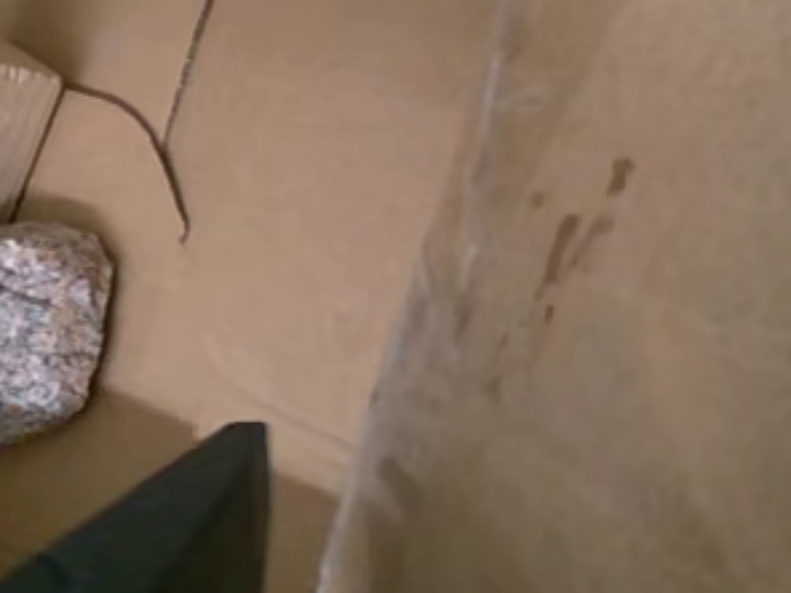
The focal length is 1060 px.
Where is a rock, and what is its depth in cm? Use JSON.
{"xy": [22, 289], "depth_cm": 25.4}
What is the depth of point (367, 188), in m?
0.243
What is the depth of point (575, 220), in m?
0.074
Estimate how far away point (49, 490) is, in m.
0.275
